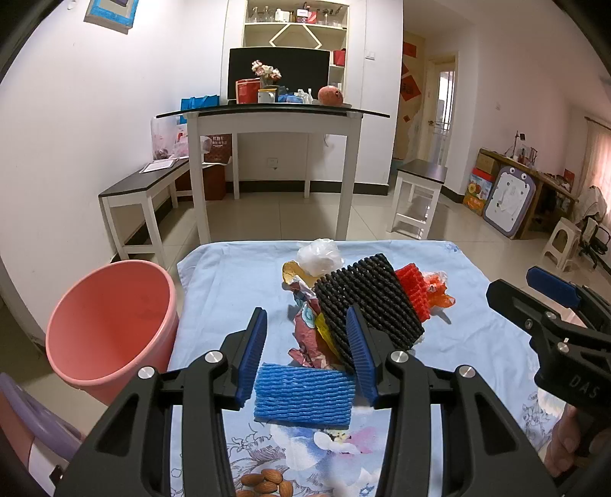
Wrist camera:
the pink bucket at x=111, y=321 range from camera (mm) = 288
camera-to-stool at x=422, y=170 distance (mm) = 1409
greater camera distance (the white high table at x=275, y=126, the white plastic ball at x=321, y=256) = white high table
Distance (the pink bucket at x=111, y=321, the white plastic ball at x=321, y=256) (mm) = 376
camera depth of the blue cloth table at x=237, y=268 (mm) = 351
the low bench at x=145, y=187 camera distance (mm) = 820
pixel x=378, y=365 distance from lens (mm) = 74
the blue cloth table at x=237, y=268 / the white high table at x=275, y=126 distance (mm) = 607
